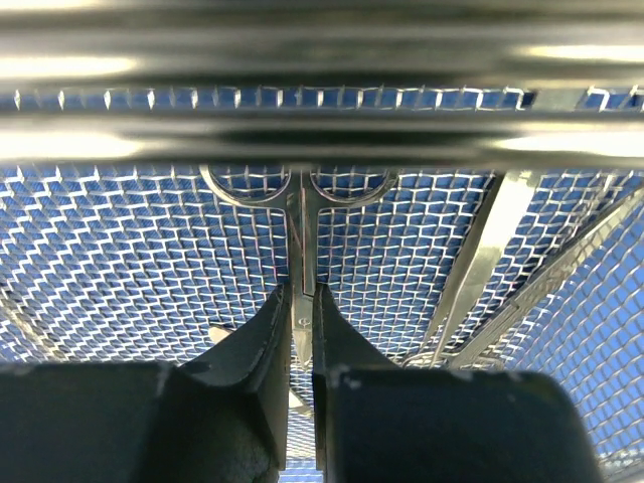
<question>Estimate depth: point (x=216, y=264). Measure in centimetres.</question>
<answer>I'd say 13.8 centimetres.</answer>
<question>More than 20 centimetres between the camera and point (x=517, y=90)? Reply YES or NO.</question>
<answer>NO</answer>
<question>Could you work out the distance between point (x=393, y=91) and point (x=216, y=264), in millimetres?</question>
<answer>That's roughly 82 millimetres.</answer>
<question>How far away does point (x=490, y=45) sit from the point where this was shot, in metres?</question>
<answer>About 0.071 metres from the camera.</answer>
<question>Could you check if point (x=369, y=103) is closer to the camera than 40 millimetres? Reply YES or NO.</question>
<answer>NO</answer>
